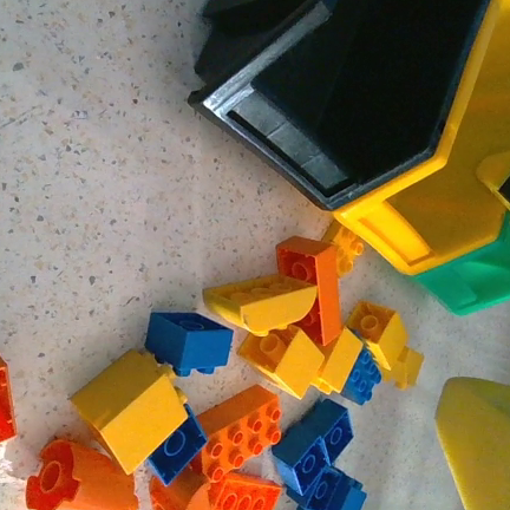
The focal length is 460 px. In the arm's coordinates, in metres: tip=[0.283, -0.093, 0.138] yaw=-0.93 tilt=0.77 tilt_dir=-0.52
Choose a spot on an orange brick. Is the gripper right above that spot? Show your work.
Orange brick: pixel (240, 425)
Spot straight below the gripper: (4, 268)
Error right in the picture ≈ 0.119 m
Error up in the picture ≈ -0.113 m
Picture right, in the arm's axes = (cos(yaw), sin(yaw)) = (cos(-0.93), sin(-0.93)) = (0.598, -0.802)
Picture up, in the arm's axes = (-sin(yaw), cos(yaw)) = (0.802, 0.598)
Move = error right * picture right + error up * picture up = 0.119 * (0.598, -0.802) + (-0.113) * (0.802, 0.598) = (-0.019, -0.163) m
Target = tip + move = (0.283, -0.093) + (-0.019, -0.163) = (0.264, -0.256) m
Length of the move = sqrt((-0.019)^2 + (-0.163)^2) = 0.164 m
Lined up (within 0.02 m)? 0.164 >= 0.02, so no
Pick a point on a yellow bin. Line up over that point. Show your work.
Yellow bin: pixel (431, 215)
Spot straight below the gripper: (4, 268)
Error right in the picture ≈ 0.299 m
Error up in the picture ≈ -0.004 m
Picture right, in the arm's axes = (cos(yaw), sin(yaw)) = (cos(-0.93), sin(-0.93)) = (0.598, -0.802)
Picture up, in the arm's axes = (-sin(yaw), cos(yaw)) = (0.802, 0.598)
Move = error right * picture right + error up * picture up = 0.299 * (0.598, -0.802) + (-0.004) * (0.802, 0.598) = (0.176, -0.242) m
Target = tip + move = (0.283, -0.093) + (0.176, -0.242) = (0.459, -0.335) m
Length of the move = sqrt(0.176^2 + (-0.242)^2) = 0.299 m
Lined up before the move (within 0.02 m)? 0.299 >= 0.02, so no
